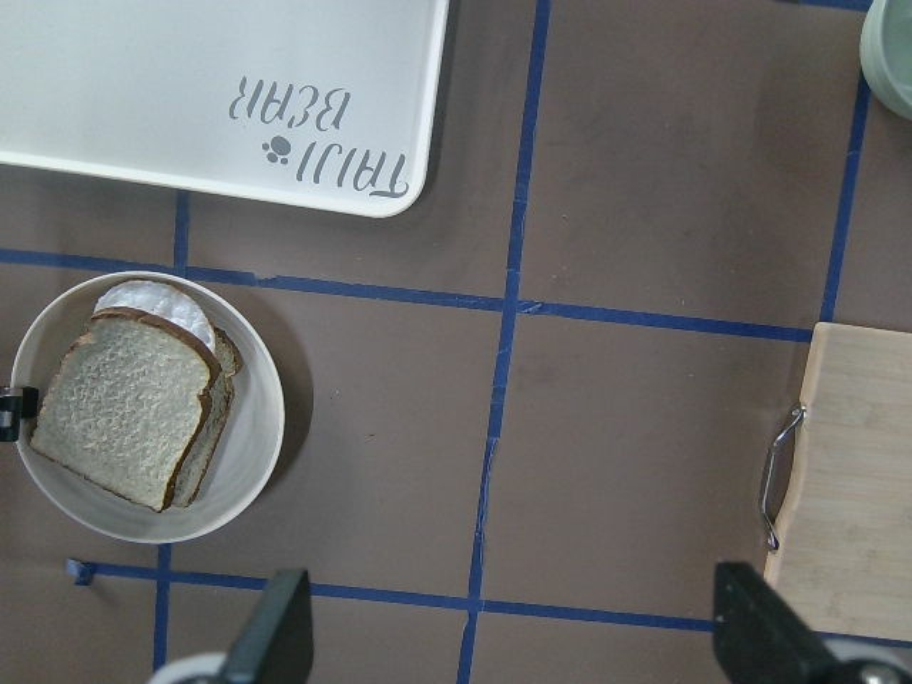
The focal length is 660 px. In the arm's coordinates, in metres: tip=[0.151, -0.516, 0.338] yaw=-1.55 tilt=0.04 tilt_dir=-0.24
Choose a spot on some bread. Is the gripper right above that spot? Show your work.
Bread: pixel (124, 413)
Where the gripper would land: (472, 387)
Error right in the image ~ -0.241 m
Error up in the image ~ -0.007 m
Image right, in the arm's axes = (cos(yaw), sin(yaw)) = (cos(-1.55), sin(-1.55)) = (0.021, -1.000)
Image up, in the arm's axes = (-sin(yaw), cos(yaw)) = (1.000, 0.021)
Move = error right * image right + error up * image up = -0.241 * (0.021, -1.000) + (-0.007) * (1.000, 0.021) = (-0.012, 0.241) m
New position = tip + move = (0.151, -0.516) + (-0.012, 0.241) = (0.139, -0.275) m
Distance to move = sqrt((-0.012)**2 + 0.241**2) = 0.241 m
Lined up (within 0.02 m)? 0.241 >= 0.02, so no
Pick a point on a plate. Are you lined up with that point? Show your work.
Plate: pixel (245, 456)
Where the gripper would land: (472, 387)
Error right in the image ~ -0.170 m
Error up in the image ~ -0.047 m
Image right, in the arm's axes = (cos(yaw), sin(yaw)) = (cos(-1.55), sin(-1.55)) = (0.021, -1.000)
Image up, in the arm's axes = (-sin(yaw), cos(yaw)) = (1.000, 0.021)
Move = error right * image right + error up * image up = -0.170 * (0.021, -1.000) + (-0.047) * (1.000, 0.021) = (-0.051, 0.169) m
New position = tip + move = (0.151, -0.516) + (-0.051, 0.169) = (0.100, -0.347) m
Distance to move = sqrt((-0.051)**2 + 0.169**2) = 0.177 m
Lined up (within 0.02 m)? 0.177 >= 0.02, so no
